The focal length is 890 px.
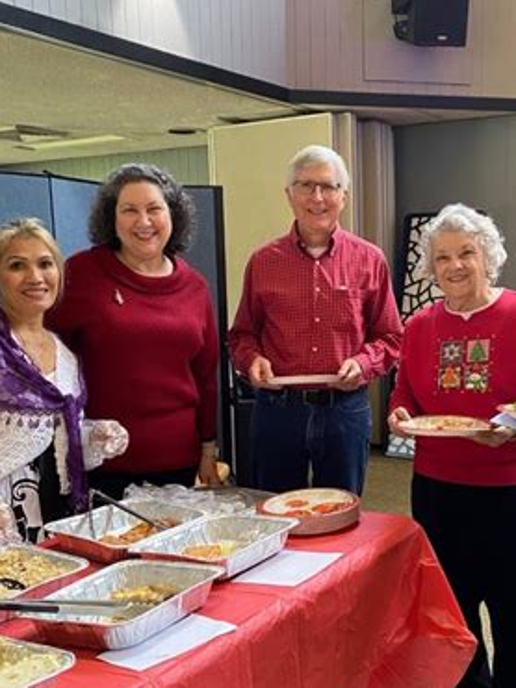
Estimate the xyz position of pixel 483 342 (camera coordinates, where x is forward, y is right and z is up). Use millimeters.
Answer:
(2171, 557, 4)

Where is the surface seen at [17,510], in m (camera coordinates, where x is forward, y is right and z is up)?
(1.99, -0.53, -0.37)

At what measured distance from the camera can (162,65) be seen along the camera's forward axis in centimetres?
481

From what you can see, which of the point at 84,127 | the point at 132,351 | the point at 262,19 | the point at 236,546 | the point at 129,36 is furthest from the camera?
the point at 84,127

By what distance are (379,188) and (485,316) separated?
4.18 m

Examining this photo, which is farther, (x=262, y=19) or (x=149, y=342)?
(x=262, y=19)

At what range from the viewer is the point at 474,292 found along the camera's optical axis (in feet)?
7.20

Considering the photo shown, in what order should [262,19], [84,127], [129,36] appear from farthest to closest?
[84,127], [262,19], [129,36]

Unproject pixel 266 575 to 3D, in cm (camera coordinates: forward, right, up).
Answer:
(164, 2, -44)

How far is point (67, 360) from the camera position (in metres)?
2.12

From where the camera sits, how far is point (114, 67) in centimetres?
483

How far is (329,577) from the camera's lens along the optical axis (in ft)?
5.40

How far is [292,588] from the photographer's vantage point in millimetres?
1571

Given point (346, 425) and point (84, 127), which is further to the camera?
point (84, 127)

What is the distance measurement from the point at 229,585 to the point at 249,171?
4731 millimetres

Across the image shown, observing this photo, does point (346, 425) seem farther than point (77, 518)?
Yes

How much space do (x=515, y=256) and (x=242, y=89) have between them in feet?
7.28

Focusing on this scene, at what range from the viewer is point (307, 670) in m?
1.57

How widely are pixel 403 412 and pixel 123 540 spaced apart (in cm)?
80

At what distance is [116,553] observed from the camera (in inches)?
64.7

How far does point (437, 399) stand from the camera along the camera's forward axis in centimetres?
222

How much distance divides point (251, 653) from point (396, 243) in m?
5.29

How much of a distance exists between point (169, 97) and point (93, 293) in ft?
12.2
